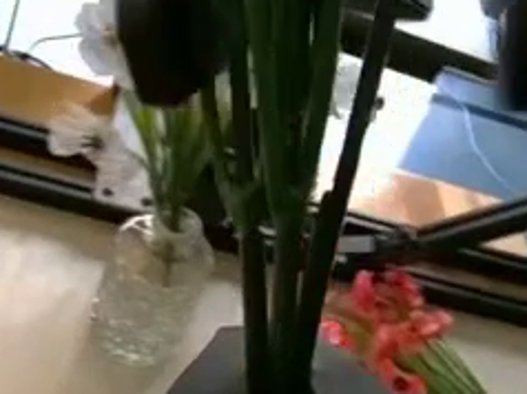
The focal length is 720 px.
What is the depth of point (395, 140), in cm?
248.6
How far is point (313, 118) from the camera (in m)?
0.085
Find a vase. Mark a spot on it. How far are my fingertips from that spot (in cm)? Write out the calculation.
Where the fingertips would meet: at (270, 358), depth ≈ 11.0 cm
Vase: at (160, 262), depth ≈ 43.2 cm
Ahead = object depth − fingertip depth = 43.2 − 11.0 = 32.2 cm
Right of the fingertips ≈ -3.6 cm
Down from the fingertips ≈ -0.1 cm
Distance = √(ahead² + right² + down²) = √(32.2² + (-3.6)² + (-0.1)²) = 32.4 cm
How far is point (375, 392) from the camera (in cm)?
7.9
